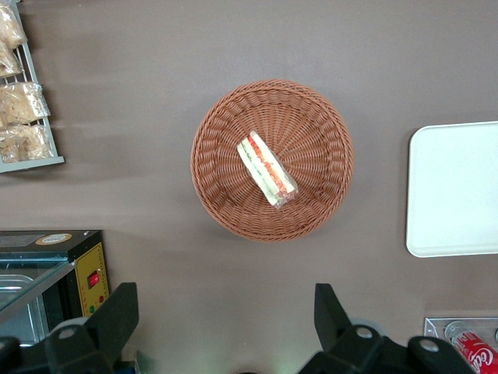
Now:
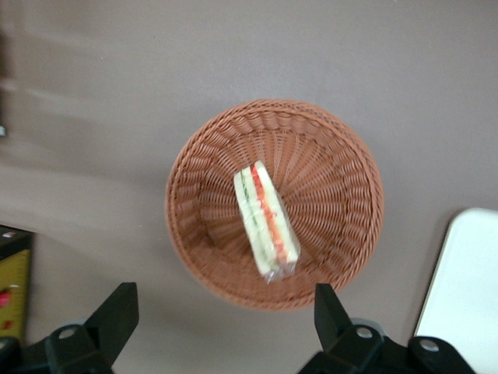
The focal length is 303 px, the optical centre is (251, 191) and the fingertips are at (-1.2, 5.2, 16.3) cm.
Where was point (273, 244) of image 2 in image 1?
[275, 184]
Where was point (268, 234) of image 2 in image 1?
[270, 178]
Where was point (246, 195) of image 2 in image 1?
[249, 157]
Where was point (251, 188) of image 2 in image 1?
[251, 151]
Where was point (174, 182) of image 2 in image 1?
[195, 162]
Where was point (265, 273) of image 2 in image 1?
[274, 204]
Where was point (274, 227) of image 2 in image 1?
[273, 172]
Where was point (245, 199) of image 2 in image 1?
[249, 160]
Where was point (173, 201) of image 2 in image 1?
[197, 176]
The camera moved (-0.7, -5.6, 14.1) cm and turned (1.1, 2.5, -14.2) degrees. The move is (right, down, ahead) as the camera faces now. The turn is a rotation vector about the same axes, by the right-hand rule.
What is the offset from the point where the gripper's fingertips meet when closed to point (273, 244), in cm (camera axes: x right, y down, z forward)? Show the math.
In image 1: (275, 184)
Lens distortion: small
With the camera's turn undone = (275, 184) rotated by (-1.1, -2.5, 14.2) degrees = (262, 194)
Parallax in y = 194 - 244 = -50 px
Pixels from centre = 194 - 191 = 3 px
Depth = (focal length * move down - pixels from centre * move ahead) / parallax = (303 * (-5.6) - 3 * 14.1) / (-50) = (-1696.8 - 42.3) / (-50) = -1739.1 / (-50) = 34.8 cm
Right of the camera = (x - centre x) * depth / focal length = (273 - 251) * 34.8 / 303 = 2.5 cm
Down from the camera = (y - centre y) * depth / focal length = (244 - 191) * 34.8 / 303 = 6.1 cm
From the fingertips = (right, down, depth) - fingertips = (2.5, 6.1, 34.8) - (-1.2, 5.2, 16.3) = (3.7, 0.9, 18.5) cm
If I closed now, would that point be between the fingertips? no
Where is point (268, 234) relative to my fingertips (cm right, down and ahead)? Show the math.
In image 1: (270, 178)
Lens distortion: small
With the camera's turn undone = (270, 178) rotated by (-1.1, -2.5, 14.2) degrees = (259, 187)
Parallax in y = 187 - 234 = -47 px
Pixels from centre = 187 - 191 = -4 px
Depth = (focal length * move down - pixels from centre * move ahead) / parallax = (303 * (-5.6) - (-4) * 14.1) / (-47) = (-1696.8 - (-56.4)) / (-47) = -1640.4 / (-47) = 34.9 cm
Right of the camera = (x - centre x) * depth / focal length = (268 - 251) * 34.9 / 303 = 2.0 cm
Down from the camera = (y - centre y) * depth / focal length = (234 - 191) * 34.9 / 303 = 5.0 cm
From the fingertips = (right, down, depth) - fingertips = (2.0, 5.0, 34.9) - (-1.2, 5.2, 16.3) = (3.2, -0.2, 18.6) cm
If I closed now, would that point be between the fingertips? no
